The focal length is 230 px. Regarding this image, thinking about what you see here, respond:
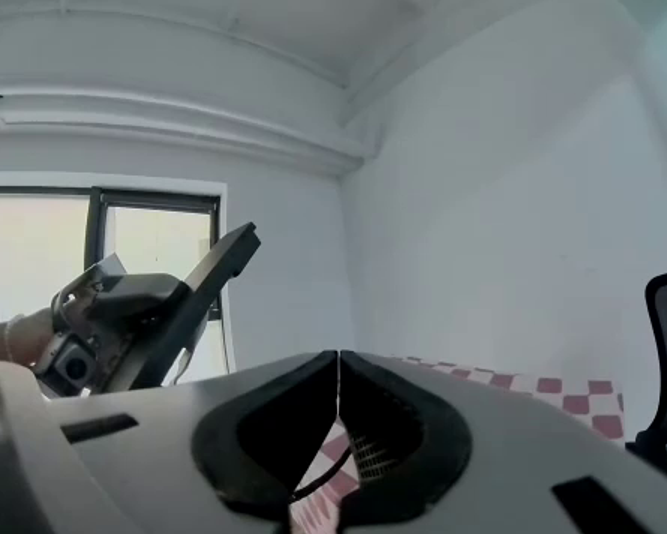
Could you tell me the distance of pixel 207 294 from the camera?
0.531 ft

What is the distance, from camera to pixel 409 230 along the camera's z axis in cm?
146.0

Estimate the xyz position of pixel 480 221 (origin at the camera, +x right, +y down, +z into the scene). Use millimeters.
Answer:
(789, -229, 1074)

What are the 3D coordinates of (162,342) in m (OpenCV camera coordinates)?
(-0.107, 0.051, 0.124)

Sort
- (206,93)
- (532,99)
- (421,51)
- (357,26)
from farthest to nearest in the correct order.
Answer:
1. (357,26)
2. (421,51)
3. (206,93)
4. (532,99)

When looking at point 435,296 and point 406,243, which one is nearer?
point 435,296

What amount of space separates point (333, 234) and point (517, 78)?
67.12 inches

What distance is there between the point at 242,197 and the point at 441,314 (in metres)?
1.556

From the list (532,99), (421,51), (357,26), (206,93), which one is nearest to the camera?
(532,99)

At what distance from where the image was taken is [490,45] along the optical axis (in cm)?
78.8

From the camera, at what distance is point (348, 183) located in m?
1.946

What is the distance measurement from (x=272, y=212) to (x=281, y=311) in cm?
74.2

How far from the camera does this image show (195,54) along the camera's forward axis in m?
1.181

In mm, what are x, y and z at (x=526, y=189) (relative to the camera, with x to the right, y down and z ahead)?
(939, -347, 856)

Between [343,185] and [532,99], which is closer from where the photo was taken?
[532,99]

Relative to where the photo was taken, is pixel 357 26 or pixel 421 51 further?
pixel 357 26

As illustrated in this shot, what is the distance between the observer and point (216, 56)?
128.0 cm

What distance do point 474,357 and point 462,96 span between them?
1.533 metres

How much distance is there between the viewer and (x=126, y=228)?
4.262 ft

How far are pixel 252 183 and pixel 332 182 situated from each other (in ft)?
2.457

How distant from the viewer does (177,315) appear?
0.138m

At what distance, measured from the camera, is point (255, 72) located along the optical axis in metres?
1.484

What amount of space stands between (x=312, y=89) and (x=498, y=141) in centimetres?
177.2
